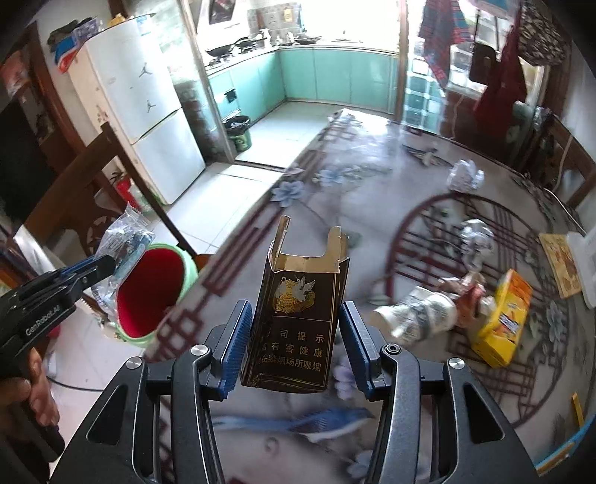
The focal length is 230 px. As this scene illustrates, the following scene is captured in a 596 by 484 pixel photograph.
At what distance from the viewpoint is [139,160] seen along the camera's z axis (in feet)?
3.94

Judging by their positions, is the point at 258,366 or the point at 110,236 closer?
the point at 258,366

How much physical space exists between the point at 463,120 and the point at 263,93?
2065 millimetres

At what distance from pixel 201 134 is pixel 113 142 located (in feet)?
4.77

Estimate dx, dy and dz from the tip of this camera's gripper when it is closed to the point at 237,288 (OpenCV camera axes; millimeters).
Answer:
(-78, 23, 172)

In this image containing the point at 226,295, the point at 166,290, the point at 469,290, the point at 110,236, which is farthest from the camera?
the point at 166,290

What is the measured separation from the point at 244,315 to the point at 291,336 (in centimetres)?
2.5

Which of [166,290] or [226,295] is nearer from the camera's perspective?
[226,295]

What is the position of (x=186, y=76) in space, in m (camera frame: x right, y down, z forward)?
(-0.780, -1.216, 1.189)

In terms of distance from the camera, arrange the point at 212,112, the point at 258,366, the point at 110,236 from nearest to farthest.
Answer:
the point at 258,366 → the point at 110,236 → the point at 212,112

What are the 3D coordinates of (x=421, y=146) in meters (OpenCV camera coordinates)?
(0.304, -0.234, 0.447)

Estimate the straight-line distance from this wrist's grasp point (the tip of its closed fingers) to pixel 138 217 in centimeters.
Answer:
16.4

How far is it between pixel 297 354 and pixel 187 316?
0.24 meters

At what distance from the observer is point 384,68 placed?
1.61 m

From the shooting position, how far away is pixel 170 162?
142.6cm

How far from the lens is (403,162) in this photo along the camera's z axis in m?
0.42

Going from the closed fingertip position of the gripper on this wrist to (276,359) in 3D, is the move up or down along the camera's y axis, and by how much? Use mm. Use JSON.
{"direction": "down", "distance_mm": 20}

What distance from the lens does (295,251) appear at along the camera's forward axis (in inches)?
12.77

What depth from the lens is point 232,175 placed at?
168.4cm

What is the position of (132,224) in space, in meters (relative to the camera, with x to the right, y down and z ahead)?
(-0.146, -0.018, 0.170)

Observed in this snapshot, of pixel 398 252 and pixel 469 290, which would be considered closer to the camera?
pixel 469 290

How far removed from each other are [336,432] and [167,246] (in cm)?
48.5

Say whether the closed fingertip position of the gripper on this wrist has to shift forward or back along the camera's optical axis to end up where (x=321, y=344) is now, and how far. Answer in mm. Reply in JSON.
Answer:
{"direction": "back", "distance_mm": 26}

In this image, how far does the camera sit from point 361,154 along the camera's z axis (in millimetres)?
441

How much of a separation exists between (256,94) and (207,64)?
2.033ft

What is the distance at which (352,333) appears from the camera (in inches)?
3.62

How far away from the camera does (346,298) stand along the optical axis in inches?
10.83
